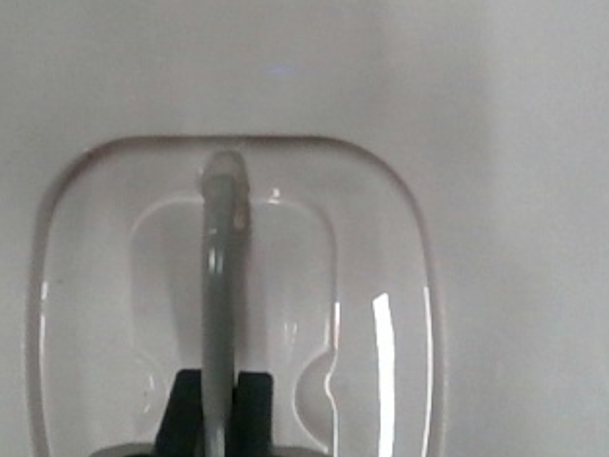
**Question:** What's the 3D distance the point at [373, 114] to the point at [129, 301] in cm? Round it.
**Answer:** 7

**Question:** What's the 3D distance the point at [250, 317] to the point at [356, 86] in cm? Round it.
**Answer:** 6

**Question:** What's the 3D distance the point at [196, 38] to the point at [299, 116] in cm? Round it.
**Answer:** 3

